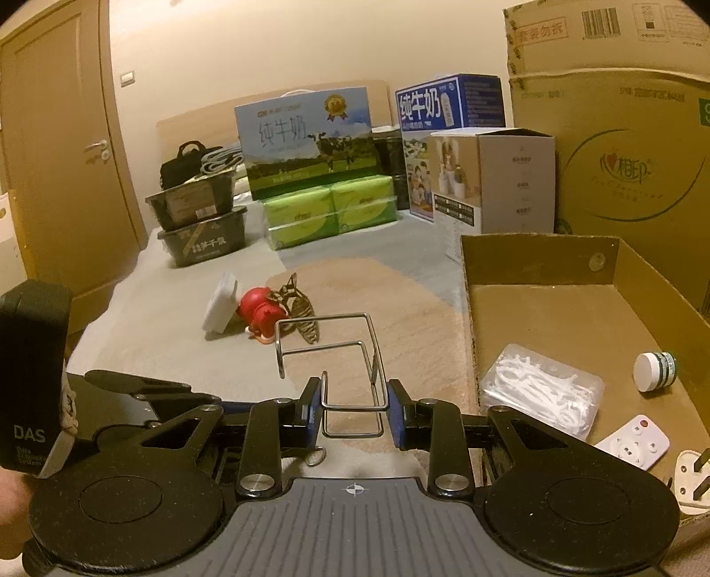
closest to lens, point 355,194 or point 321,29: Point 355,194
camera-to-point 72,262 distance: 1.399 m
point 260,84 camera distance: 1.415 m
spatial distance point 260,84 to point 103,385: 1.779 m
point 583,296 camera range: 0.316 m
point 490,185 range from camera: 0.343 m
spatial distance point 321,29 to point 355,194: 1.548 m
